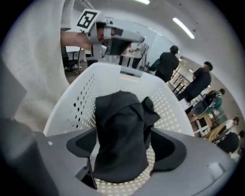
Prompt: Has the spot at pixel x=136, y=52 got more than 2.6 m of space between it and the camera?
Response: nope

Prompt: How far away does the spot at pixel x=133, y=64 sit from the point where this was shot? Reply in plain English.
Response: Measured from the camera, the spot at pixel x=133, y=64 is 1.78 m away.

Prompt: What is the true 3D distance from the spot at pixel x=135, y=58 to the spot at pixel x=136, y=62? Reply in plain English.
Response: The actual distance between the spot at pixel x=135, y=58 and the spot at pixel x=136, y=62 is close to 0.12 m.

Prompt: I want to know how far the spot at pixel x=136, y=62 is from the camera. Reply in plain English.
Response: Measured from the camera, the spot at pixel x=136, y=62 is 1.68 m away.

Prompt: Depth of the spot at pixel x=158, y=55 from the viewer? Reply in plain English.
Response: The z-distance from the camera to the spot at pixel x=158, y=55 is 2.36 m.

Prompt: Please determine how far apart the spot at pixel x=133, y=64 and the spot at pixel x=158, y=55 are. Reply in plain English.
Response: From the spot at pixel x=133, y=64 to the spot at pixel x=158, y=55 it is 2.04 m.

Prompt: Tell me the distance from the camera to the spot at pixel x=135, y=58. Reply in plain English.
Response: From the viewpoint of this photo, the spot at pixel x=135, y=58 is 1.62 m away.

